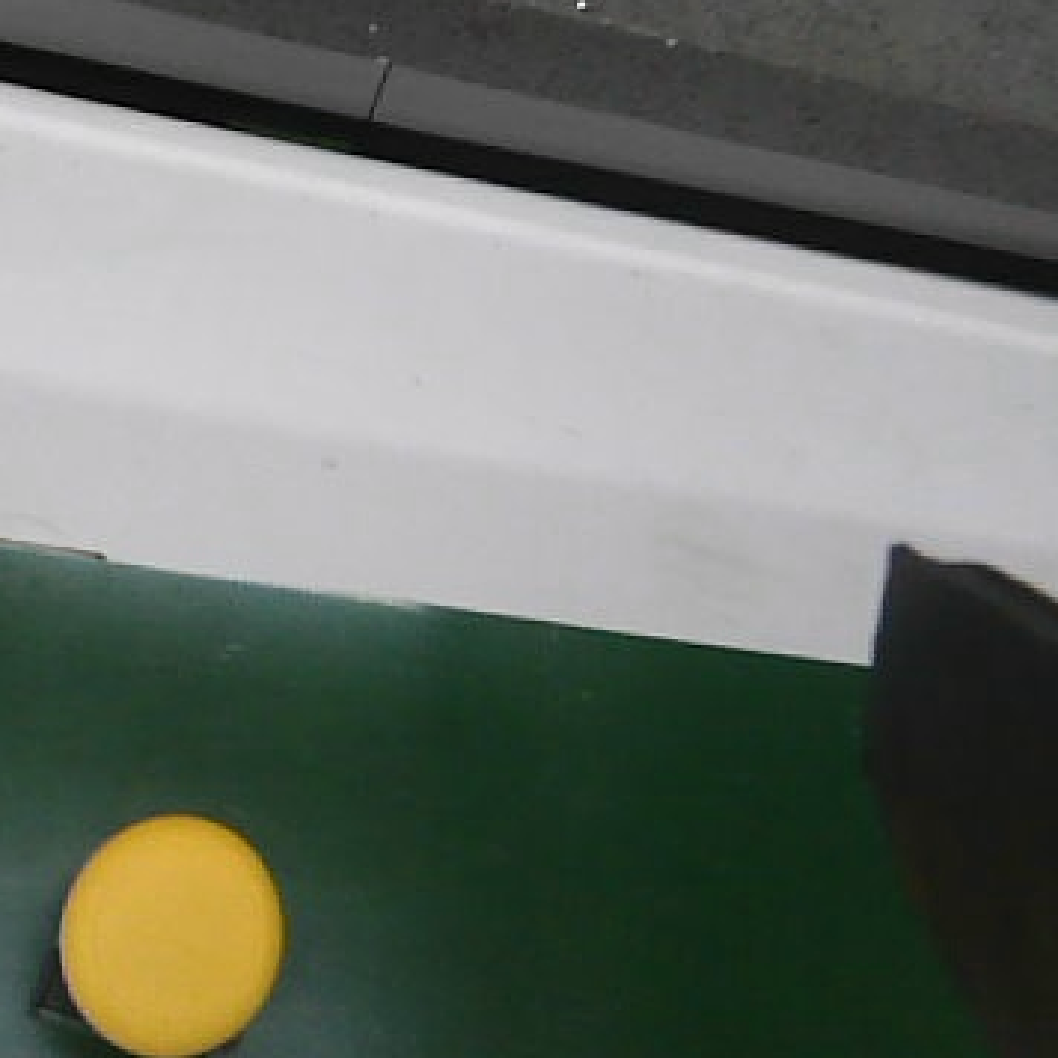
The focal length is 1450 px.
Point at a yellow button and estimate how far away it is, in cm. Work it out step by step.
Location: (173, 934)
Edge pixels: (60, 937), (283, 937)
Apparent span = 283 - 60 = 223 px
Physical span: about 3.9 cm
Depth = focal length * physical span / apparent span = 1450 * 3.9 / 223 = 25.4 cm
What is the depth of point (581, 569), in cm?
45.3
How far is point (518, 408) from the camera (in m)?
0.477
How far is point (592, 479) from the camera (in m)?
0.470
